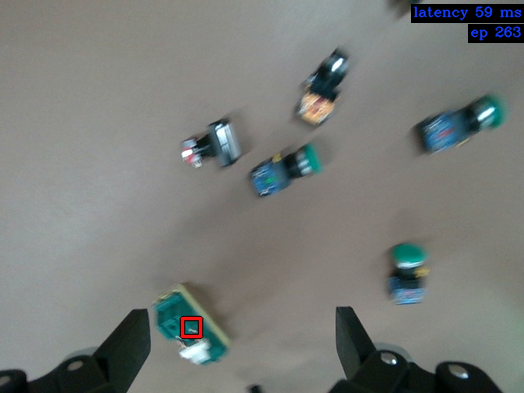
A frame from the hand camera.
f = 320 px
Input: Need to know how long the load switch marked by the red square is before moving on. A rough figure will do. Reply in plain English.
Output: That's around 12 centimetres.
